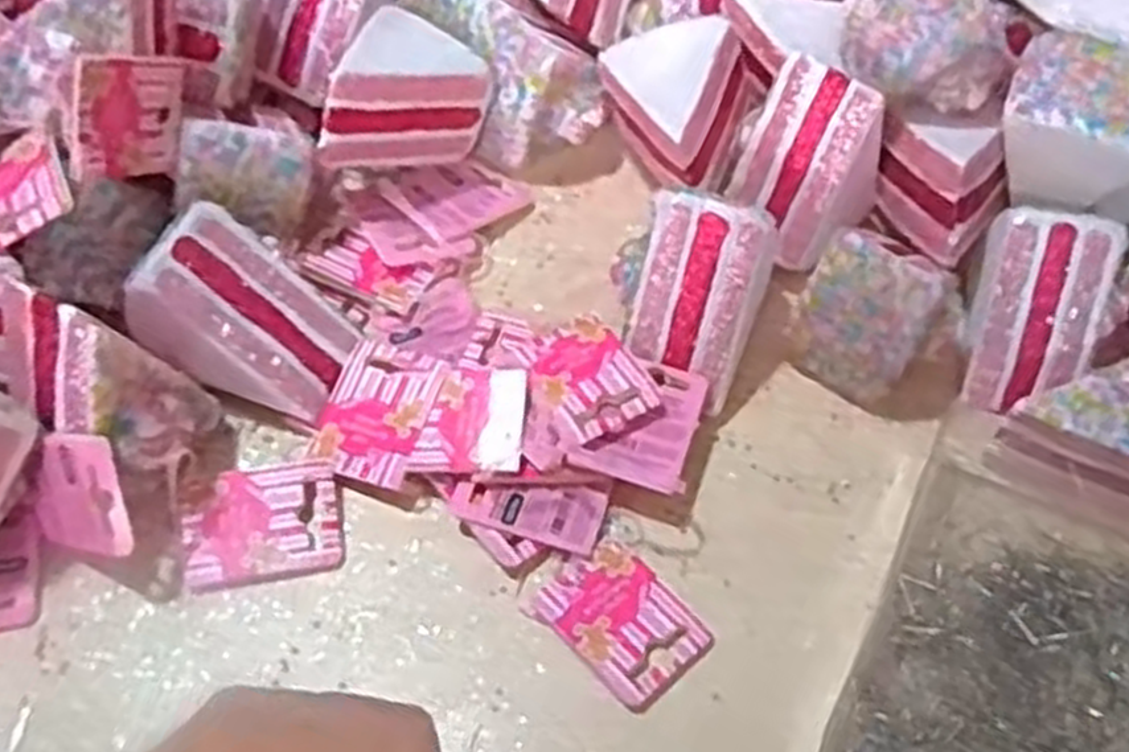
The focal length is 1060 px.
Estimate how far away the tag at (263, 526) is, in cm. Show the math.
Endpoints: (180, 526), (343, 526)
Real size ≈ 6.6 cm
Size in the image = 343 − 180 = 163 px
Depth = focal length × real size / size in the image = 1060 × 6.6 / 163 = 42.9 cm
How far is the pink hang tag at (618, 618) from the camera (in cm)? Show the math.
Endpoints: (559, 562), (677, 682)
Real size ≈ 6.6 cm
Size in the image = √((677 − 559)² + (682 − 562)²) = 168 px
Depth = focal length × real size / size in the image = 1060 × 6.6 / 168 = 41.6 cm
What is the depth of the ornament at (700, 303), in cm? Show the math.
Endpoints: (760, 210), (708, 415)
Real size ≈ 9.2 cm
Size in the image = √((760 − 708)² + (415 − 210)²) = 211 px
Depth = focal length × real size / size in the image = 1060 × 9.2 / 211 = 46.2 cm
